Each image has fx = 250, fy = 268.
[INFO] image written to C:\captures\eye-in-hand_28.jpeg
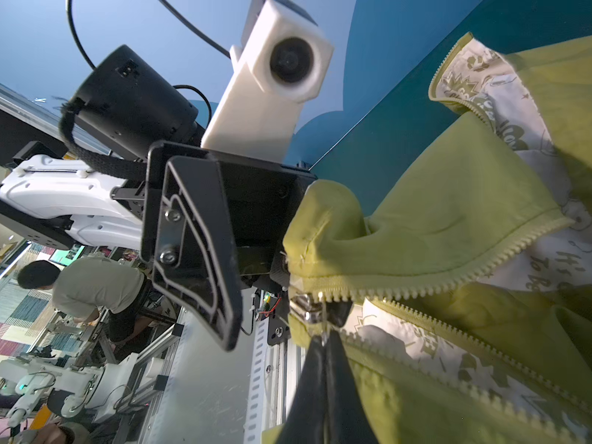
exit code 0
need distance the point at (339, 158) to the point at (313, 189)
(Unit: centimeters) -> 41.4
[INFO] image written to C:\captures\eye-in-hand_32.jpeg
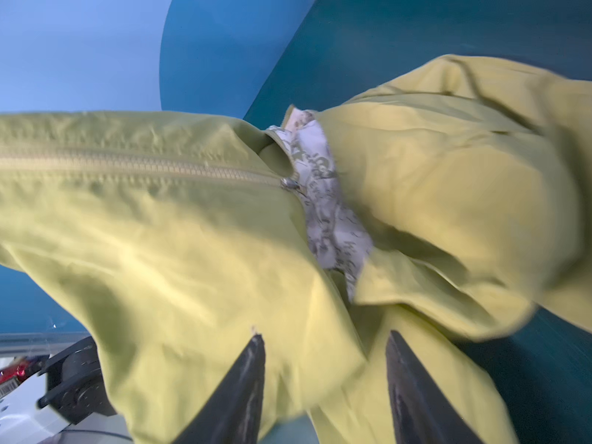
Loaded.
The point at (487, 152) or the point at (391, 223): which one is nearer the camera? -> point at (487, 152)
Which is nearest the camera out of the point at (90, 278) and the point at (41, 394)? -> point at (90, 278)
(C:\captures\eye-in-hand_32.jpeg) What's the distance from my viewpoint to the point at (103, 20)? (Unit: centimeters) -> 43.8
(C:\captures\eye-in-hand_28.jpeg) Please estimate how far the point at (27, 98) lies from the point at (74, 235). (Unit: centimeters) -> 44.6
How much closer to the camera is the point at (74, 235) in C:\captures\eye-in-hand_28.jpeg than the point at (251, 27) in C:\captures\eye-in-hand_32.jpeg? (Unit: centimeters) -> 17.2
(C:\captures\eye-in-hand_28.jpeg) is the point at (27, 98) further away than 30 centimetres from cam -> yes
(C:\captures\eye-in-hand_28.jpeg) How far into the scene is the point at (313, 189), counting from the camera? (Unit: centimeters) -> 13.1
